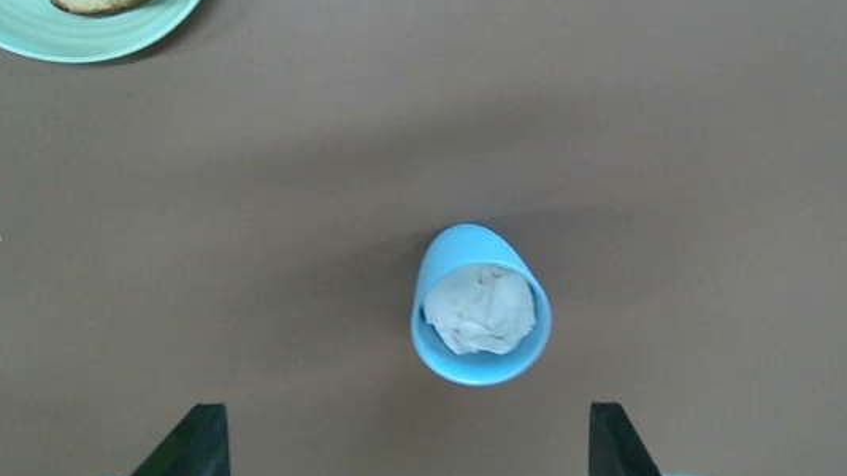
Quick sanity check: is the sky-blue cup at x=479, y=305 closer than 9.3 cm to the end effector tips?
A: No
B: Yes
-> A
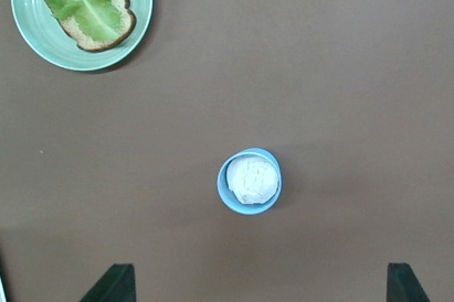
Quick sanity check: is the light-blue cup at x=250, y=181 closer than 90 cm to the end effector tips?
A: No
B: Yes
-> B
